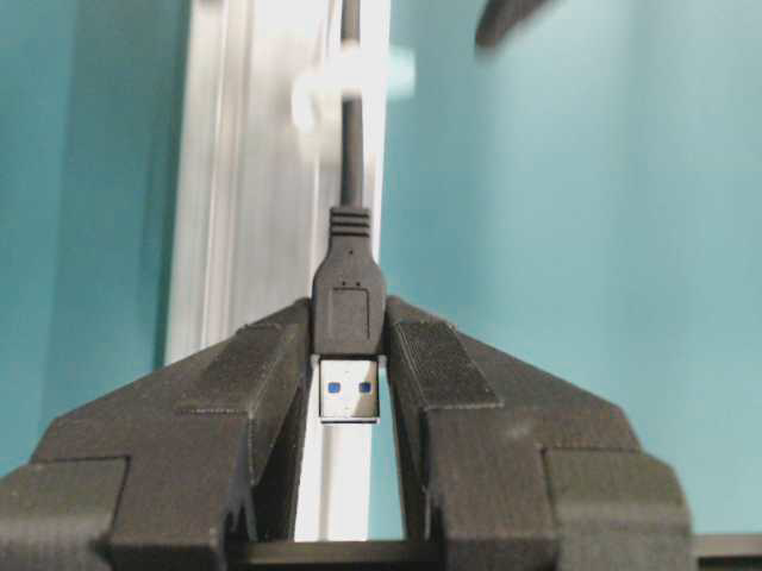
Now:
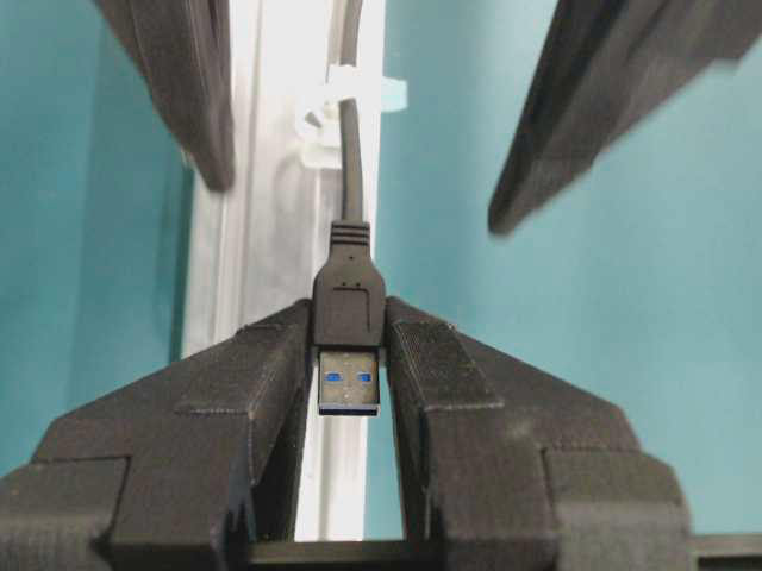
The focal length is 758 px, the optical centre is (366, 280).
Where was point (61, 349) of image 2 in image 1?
[37, 347]
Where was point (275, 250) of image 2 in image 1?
[269, 243]
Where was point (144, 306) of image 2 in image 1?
[127, 301]
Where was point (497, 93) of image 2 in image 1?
[512, 71]
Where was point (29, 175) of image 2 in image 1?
out of view
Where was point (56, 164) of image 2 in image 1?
[32, 147]
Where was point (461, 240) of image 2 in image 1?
[471, 232]
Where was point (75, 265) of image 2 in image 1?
[53, 257]
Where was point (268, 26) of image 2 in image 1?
out of view
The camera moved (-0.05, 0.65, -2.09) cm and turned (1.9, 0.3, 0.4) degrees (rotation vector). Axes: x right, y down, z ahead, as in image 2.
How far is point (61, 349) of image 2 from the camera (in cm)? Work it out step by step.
In image 1: (37, 347)
Lens distortion: small
Corrected for the turn = (37, 347) rotated by (-1.9, -0.3, -0.4) degrees = (32, 375)
Disparity in x = 32 − 61 = -29 px
Pixels from centre = 32 − 366 = -334 px
Depth = (focal length × move right − pixels from centre × move ahead) / disparity = (758 × (-0.05) − (-334) × (-2.09)) / (-29) = (-37.9 − 698.06) / (-29) = -735.96 / (-29) = 25.4 cm
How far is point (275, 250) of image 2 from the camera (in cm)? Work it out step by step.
In image 1: (269, 243)
Lens distortion: small
Corrected for the turn = (269, 243) rotated by (-1.9, -0.3, -0.4) degrees = (265, 269)
Disparity in y = 269 − 250 = 19 px
Pixels from centre = 269 − 280 = -11 px
Depth = (focal length × move down − pixels from centre × move ahead) / disparity = (758 × 0.65 − (-11) × (-2.09)) / 19 = (492.7 − 22.99) / 19 = 469.71 / 19 = 24.7 cm
